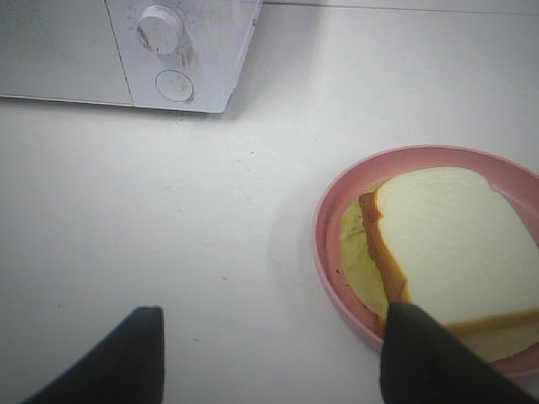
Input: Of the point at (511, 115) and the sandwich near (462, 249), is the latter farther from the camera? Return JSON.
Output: {"result": false}
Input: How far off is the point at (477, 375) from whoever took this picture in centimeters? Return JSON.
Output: {"result_cm": 9.1}
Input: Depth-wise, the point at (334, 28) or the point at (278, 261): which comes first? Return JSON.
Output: {"result": "point at (278, 261)"}
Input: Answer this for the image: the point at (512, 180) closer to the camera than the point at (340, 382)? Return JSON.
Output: {"result": false}
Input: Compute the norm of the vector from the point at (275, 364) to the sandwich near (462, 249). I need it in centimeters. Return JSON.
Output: {"result_cm": 10.6}
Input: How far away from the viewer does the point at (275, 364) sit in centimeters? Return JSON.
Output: {"result_cm": 32.0}
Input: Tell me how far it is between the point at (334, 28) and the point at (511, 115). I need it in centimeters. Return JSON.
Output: {"result_cm": 15.8}
